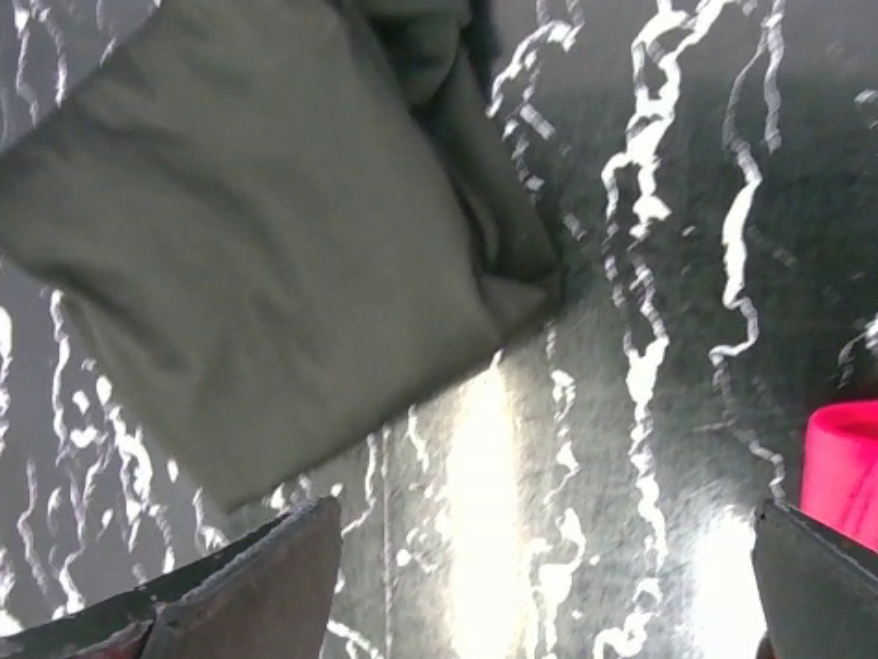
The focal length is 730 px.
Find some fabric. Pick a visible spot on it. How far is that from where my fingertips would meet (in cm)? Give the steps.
Where the fingertips would meet: pixel (540, 518), depth ~ 14.9 cm
Fabric: pixel (275, 212), depth ~ 30.7 cm
Ahead = object depth - fingertip depth = 30.7 - 14.9 = 15.8 cm
Right of the fingertips ~ -11.5 cm
Down from the fingertips ~ -10.9 cm
Straight-line distance = sqrt(ahead**2 + right**2 + down**2) = sqrt(15.8**2 + (-11.5)**2 + (-10.9)**2) = 22.4 cm
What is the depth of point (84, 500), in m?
0.42
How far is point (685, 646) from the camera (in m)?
0.34
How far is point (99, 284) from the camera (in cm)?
34.1
